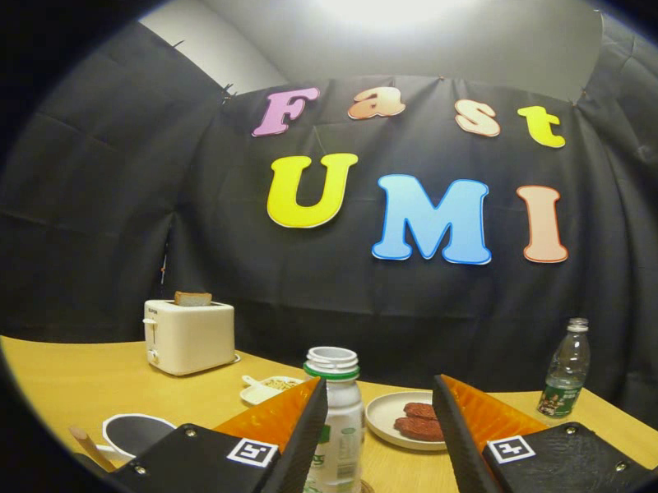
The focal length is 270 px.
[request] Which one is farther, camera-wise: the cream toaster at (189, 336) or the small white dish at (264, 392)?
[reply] The cream toaster
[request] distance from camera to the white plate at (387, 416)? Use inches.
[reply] 13.8in
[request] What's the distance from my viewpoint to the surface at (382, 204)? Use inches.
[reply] 34.0in
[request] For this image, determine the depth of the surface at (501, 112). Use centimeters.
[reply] 83.9cm
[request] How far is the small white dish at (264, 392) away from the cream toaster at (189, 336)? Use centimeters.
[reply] 23.5cm
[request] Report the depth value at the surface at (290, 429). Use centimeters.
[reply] 8.2cm
